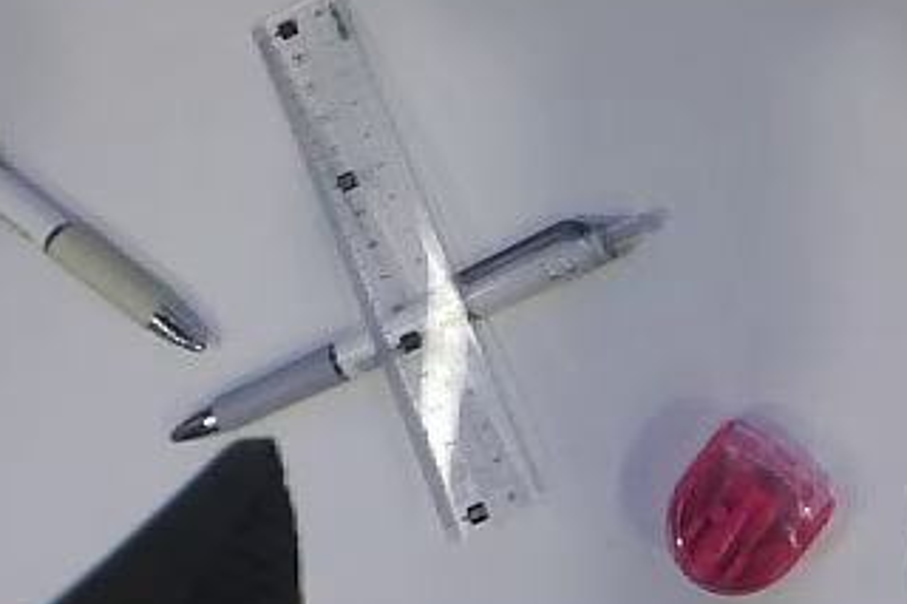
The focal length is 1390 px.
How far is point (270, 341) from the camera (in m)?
0.402
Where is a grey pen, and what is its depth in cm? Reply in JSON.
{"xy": [304, 378], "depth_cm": 39.1}
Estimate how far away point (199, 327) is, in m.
0.404
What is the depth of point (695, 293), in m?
0.382
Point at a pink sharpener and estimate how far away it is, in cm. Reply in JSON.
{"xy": [749, 506], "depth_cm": 36.4}
